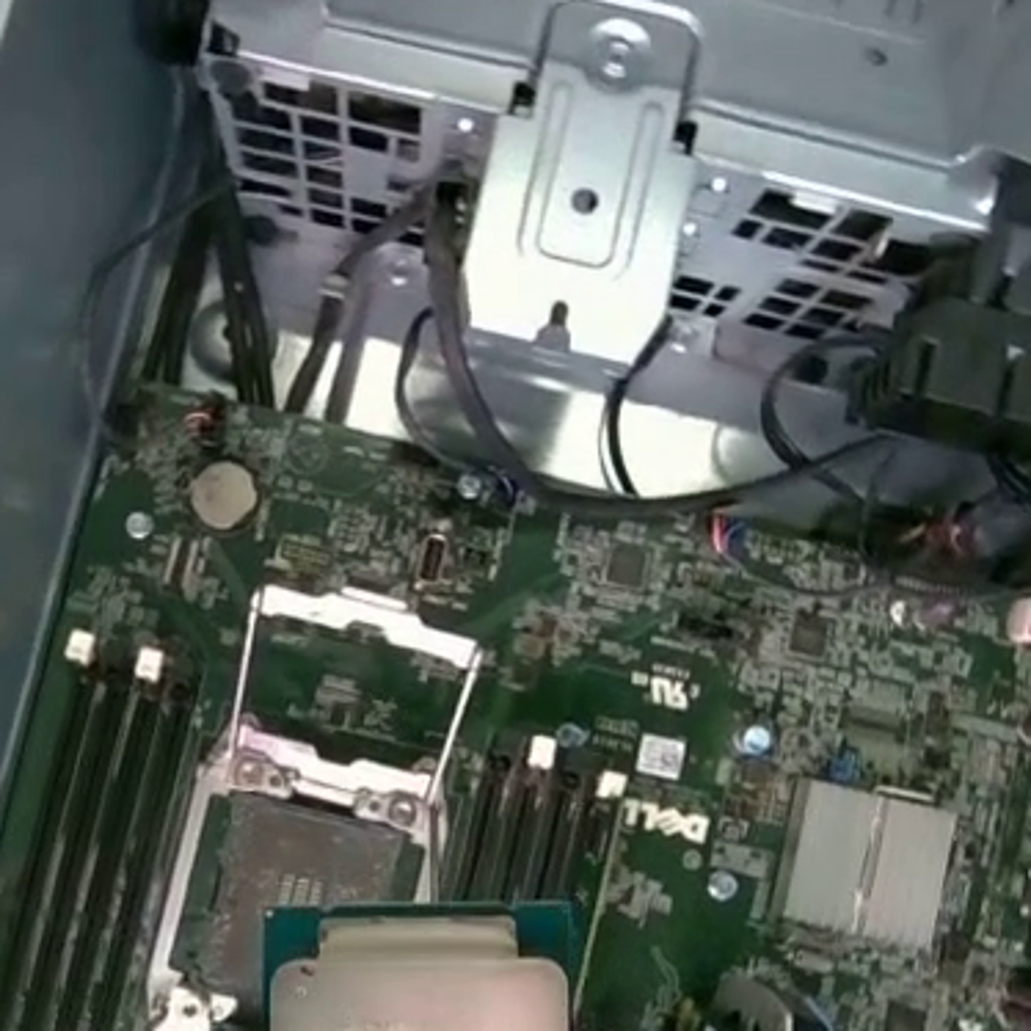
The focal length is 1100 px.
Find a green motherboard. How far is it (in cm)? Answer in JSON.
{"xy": [778, 789], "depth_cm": 32.5}
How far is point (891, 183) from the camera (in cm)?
25.8
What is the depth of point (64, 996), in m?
0.318
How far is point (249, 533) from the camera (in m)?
0.332
